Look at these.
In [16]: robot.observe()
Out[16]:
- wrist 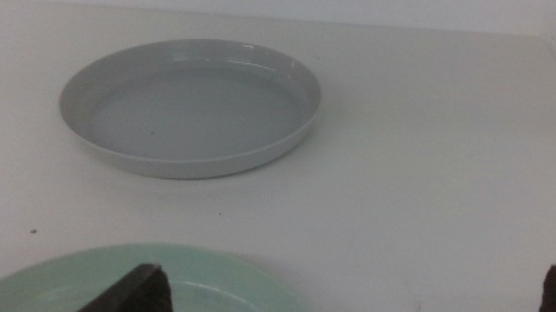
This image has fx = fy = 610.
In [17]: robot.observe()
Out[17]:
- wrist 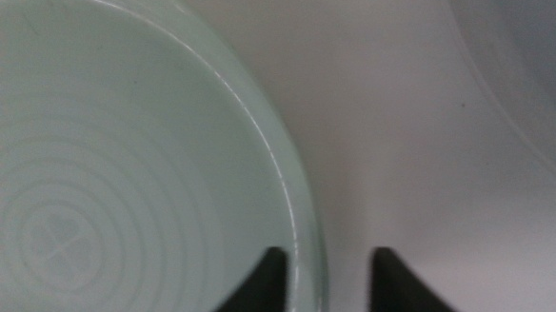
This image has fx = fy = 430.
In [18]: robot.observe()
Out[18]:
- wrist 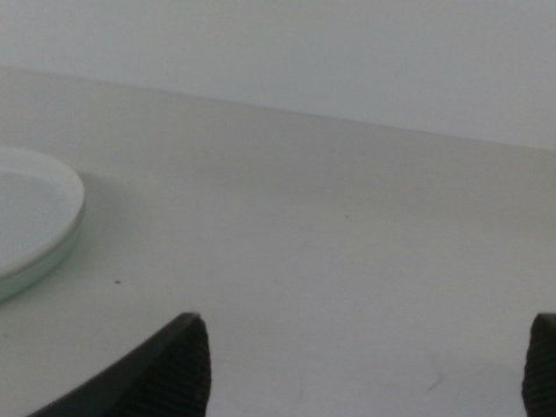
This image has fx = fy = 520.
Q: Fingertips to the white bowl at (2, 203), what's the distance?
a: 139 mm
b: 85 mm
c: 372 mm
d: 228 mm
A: c: 372 mm
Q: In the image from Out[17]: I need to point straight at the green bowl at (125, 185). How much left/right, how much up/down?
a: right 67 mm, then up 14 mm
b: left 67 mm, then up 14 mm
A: b: left 67 mm, then up 14 mm
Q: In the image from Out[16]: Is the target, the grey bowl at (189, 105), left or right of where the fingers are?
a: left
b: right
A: a: left
